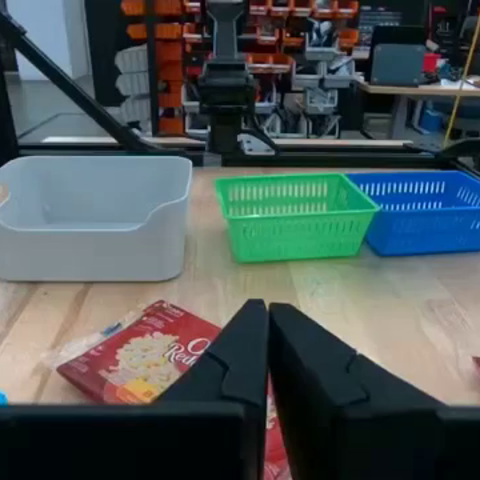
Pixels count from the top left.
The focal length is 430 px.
[request] What lateral offset do the fingertips have to make up to be aligned with the blue basket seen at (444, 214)?
[reply] 8.2in right, more or less.
[request] How deep is the blue basket relative to the fingertips, in the gripper's pointing direction?
[reply] Around 12.3in forward.
